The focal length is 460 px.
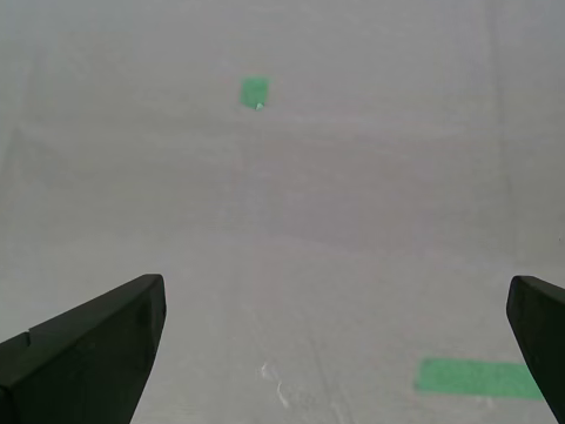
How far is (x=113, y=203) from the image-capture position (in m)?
0.301

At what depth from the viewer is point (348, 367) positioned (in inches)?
10.17

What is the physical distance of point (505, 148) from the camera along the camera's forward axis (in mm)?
298

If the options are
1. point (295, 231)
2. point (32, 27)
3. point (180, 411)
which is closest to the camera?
point (180, 411)

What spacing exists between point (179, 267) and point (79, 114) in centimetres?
13.6

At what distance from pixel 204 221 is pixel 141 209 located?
43mm

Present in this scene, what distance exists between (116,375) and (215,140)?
0.242 m

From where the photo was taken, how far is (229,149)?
0.309 m

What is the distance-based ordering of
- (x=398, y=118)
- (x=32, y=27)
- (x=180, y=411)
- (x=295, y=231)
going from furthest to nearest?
(x=32, y=27)
(x=398, y=118)
(x=295, y=231)
(x=180, y=411)

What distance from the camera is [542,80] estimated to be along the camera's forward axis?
1.030 feet

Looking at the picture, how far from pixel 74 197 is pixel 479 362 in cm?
26.9

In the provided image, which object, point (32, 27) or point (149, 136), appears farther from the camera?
point (32, 27)

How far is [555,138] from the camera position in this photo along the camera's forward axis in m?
0.298

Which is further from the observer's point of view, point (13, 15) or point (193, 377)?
point (13, 15)

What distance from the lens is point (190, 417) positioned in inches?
10.02

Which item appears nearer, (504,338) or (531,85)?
(504,338)

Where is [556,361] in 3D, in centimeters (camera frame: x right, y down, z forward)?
(5.3, 2.9, 8.7)

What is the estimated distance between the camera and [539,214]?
0.281 metres

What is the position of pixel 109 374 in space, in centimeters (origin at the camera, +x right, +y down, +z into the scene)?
(-3.0, 2.9, 8.1)

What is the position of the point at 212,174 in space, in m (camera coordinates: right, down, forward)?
(-0.046, -0.024, 0.304)

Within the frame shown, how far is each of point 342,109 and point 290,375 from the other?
0.175m

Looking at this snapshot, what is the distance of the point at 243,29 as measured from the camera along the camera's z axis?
0.344 m

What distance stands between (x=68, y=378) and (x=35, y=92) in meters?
0.323
